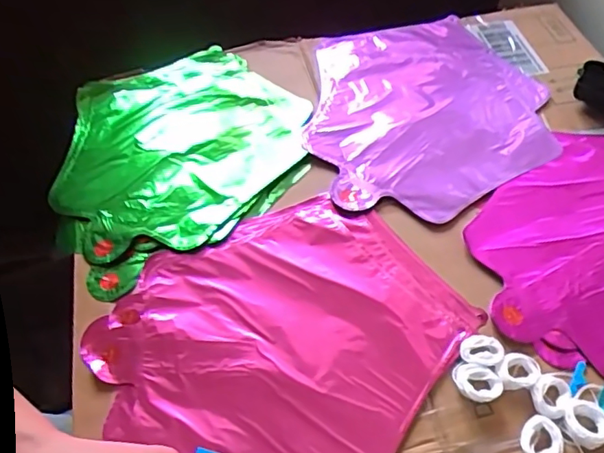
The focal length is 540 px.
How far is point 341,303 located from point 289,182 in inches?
5.45

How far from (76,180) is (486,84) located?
435 millimetres

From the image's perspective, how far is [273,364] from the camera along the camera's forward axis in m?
0.401

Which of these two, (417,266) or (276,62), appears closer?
(417,266)

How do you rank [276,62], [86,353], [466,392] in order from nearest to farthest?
[466,392], [86,353], [276,62]

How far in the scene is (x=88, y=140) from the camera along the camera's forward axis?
22.04 inches

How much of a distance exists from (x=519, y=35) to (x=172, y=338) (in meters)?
0.531

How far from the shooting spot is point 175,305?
0.436 metres

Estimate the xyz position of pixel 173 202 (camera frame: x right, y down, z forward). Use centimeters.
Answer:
(-11.7, -2.2, 49.6)

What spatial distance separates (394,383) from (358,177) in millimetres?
191

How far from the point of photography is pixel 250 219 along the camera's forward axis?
484mm

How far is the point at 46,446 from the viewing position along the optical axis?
0.321 meters

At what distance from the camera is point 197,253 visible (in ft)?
1.516

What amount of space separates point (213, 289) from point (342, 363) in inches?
4.75

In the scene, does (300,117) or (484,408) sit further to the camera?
(300,117)

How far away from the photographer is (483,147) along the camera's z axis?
0.521 m

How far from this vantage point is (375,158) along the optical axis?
512 mm

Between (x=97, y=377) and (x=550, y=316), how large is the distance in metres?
0.348

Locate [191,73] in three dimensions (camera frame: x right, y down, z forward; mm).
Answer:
(-122, -170, 601)

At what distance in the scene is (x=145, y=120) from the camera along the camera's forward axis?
22.55 inches

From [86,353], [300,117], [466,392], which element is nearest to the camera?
[466,392]

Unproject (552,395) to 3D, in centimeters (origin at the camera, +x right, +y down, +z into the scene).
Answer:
(17.7, 11.9, 38.2)

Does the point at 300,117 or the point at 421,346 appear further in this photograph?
the point at 300,117
